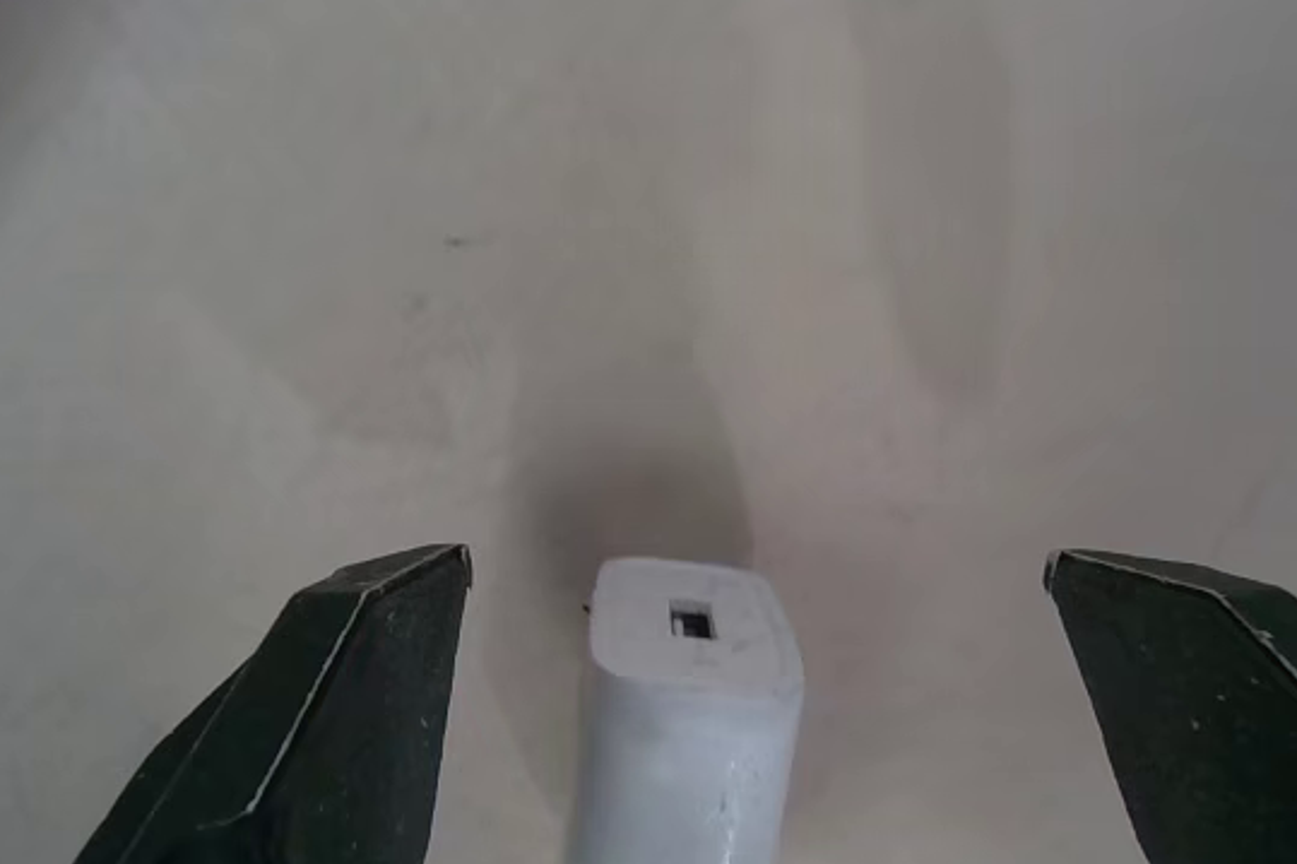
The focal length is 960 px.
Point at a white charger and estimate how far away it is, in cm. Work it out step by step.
Position in the image: (696, 694)
Edge pixels: (579, 780), (784, 807)
Size in the image = sqrt((784 - 579)**2 + (807 - 780)**2) = 207 px
True size ~ 2.3 cm
Depth = focal length * true size / size in the image = 960 * 2.3 / 207 = 10.7 cm
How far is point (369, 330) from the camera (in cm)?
12.0
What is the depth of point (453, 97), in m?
0.112
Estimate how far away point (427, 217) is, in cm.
11.7
